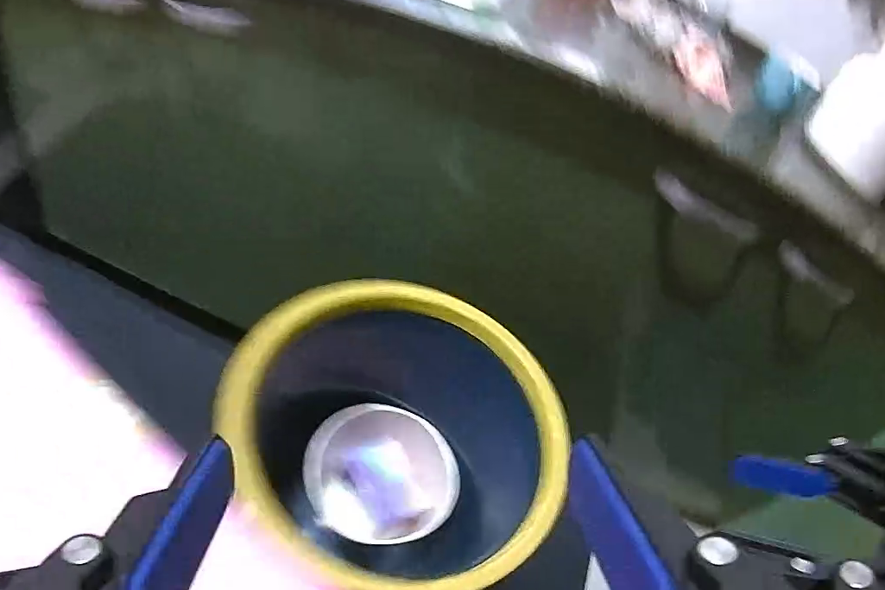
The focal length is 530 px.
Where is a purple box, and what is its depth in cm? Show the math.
Position in the image: (377, 486)
Opposite edges: (362, 503), (410, 472)
Apparent size = √((410 − 362)² + (503 − 472)²) = 57 px
Actual size ≈ 5.0 cm
Distance = focal length × actual size ÷ apparent size = 530 × 5.0 ÷ 57 = 46.5 cm
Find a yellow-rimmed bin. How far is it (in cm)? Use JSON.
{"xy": [515, 364], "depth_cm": 40.0}
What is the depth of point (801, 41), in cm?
72.5
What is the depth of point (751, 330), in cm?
60.8
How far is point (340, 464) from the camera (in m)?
0.450
